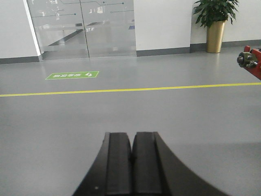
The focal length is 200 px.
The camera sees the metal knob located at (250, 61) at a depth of 0.81 metres.
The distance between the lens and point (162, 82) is 2.45 metres.
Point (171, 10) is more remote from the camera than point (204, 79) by 0.86 metres.
